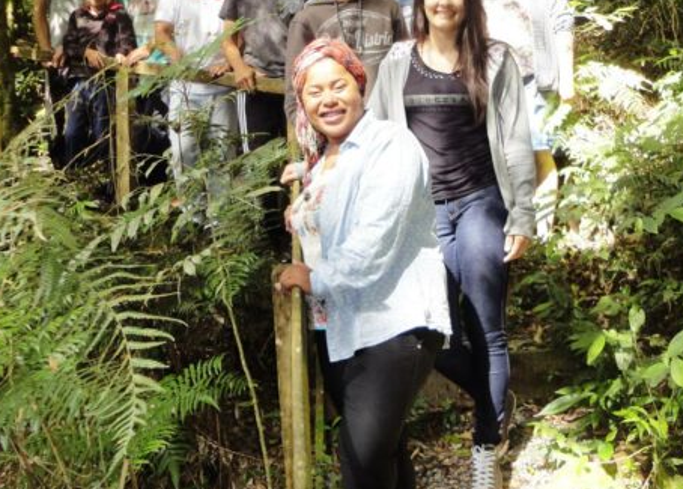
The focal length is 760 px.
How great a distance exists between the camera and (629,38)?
724cm

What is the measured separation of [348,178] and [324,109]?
288 mm

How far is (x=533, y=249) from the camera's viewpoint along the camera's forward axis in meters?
5.33

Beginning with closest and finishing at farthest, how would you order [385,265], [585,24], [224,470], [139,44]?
[385,265] → [224,470] → [139,44] → [585,24]

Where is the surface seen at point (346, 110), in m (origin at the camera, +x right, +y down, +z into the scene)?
(0.02, -0.47, 2.62)

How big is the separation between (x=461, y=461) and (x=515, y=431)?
36cm

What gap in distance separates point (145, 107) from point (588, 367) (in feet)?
11.1

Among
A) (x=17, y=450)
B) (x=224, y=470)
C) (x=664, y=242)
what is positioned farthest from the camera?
(x=664, y=242)

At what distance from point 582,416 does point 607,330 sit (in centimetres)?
52

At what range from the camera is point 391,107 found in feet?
11.3

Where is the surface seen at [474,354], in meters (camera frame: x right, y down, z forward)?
(0.61, 0.49, 3.50)

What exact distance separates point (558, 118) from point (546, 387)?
1.67 m

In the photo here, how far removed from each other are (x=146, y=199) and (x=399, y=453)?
1587 mm

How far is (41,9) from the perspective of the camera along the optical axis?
631cm

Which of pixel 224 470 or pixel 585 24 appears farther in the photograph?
pixel 585 24

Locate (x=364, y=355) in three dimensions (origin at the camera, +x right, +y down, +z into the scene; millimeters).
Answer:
(79, 370, 2591)

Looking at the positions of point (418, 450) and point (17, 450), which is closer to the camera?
point (17, 450)

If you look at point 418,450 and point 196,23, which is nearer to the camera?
point 418,450

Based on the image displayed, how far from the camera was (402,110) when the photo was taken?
340cm

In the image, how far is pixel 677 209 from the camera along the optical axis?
13.0 ft

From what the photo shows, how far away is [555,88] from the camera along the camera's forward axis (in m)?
4.98

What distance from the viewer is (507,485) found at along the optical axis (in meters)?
3.89

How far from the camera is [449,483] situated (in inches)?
158
